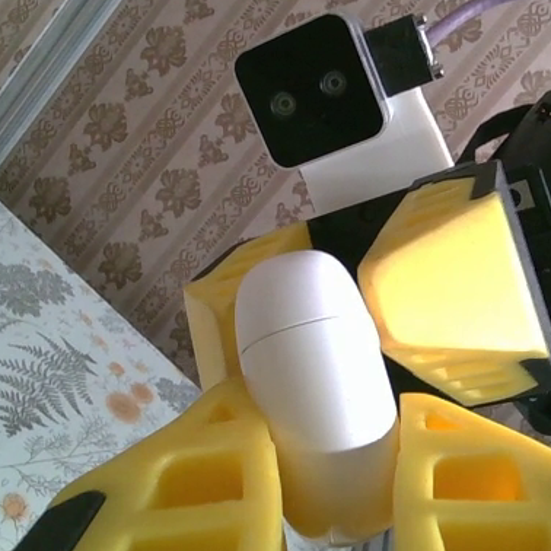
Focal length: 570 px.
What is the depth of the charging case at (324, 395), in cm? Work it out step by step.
Actual size ≈ 1.8 cm
Opposite edges: (264, 413), (387, 378)
Apparent size = √((387 - 264)² + (413 - 378)²) = 128 px
Distance from the camera = focal length · actual size / apparent size = 570 · 1.8 / 128 = 8.0 cm
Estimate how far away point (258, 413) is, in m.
0.079
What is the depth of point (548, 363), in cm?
11.0
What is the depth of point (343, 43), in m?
0.178
